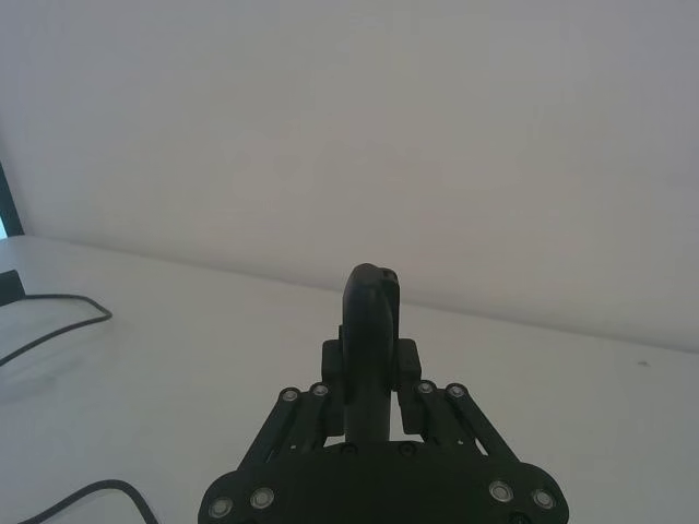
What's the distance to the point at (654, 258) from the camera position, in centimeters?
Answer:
Approximately 44.0 cm.
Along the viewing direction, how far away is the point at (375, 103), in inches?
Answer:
Depth: 17.9 in.
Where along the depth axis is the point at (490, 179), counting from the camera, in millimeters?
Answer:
Roughly 454 mm.
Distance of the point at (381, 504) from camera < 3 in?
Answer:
No.
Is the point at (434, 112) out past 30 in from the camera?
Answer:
No.
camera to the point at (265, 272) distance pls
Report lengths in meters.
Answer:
0.593 m from the camera.
